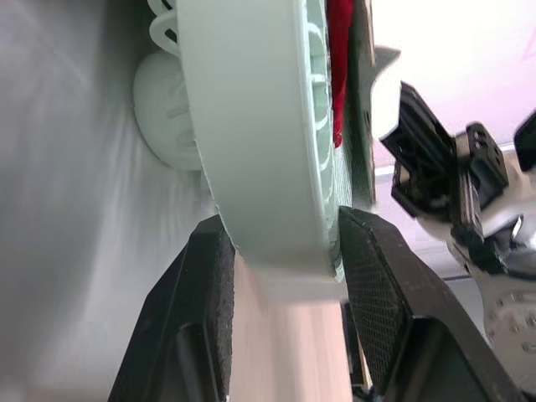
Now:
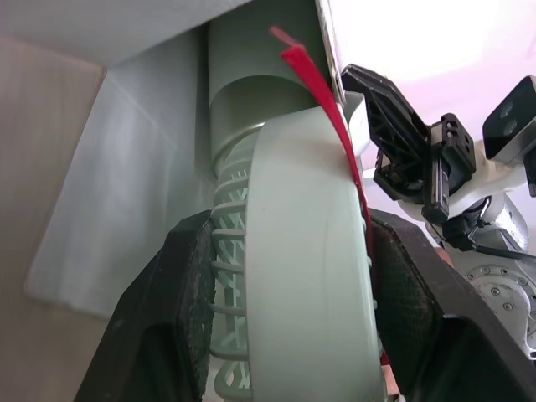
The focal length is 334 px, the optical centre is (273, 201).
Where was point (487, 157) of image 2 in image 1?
[522, 171]
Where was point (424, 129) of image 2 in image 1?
[448, 139]
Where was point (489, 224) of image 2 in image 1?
[524, 245]
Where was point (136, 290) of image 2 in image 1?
on the gripper
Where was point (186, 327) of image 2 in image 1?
on the gripper
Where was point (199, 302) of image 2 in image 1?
on the gripper
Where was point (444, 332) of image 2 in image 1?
on the gripper
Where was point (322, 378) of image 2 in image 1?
out of view
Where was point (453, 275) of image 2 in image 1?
on the gripper
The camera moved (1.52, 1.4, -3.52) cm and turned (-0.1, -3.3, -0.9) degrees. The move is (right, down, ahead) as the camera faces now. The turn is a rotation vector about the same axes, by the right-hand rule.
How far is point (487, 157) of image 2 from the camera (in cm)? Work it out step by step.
Same point in image 1: (522, 171)
Lens distortion: small
Without the rotation = (522, 171) rotated by (0.1, 3.3, 0.9) degrees = (554, 173)
Shift in x = 554 − 487 = 67 px
Pixels from centre = 554 − 273 = 281 px
Depth = (focal length × move right − pixels from centre × move ahead) / shift = (334 × 1.52 − 281 × (-3.52)) / 67 = (507.68 − (-989.12)) / 67 = 1496.8 / 67 = 22.3 cm
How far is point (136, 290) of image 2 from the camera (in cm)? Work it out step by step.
Same point in image 1: it moves with the camera, so can't triangulate
Depth by eye ≈ 6.5 cm
